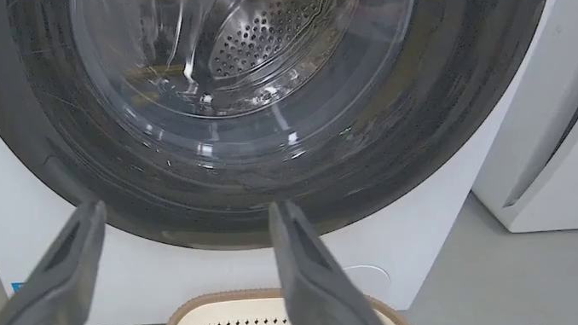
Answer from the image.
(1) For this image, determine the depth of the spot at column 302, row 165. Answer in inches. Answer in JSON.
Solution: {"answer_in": 18.1}
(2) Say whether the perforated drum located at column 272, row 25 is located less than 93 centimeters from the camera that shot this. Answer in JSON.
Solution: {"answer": true}
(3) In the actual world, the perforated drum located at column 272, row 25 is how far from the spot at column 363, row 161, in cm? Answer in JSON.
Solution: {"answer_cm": 16.9}
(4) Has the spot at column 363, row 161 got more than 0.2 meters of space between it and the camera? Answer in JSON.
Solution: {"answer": true}
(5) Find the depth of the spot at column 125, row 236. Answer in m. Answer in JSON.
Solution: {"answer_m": 0.485}
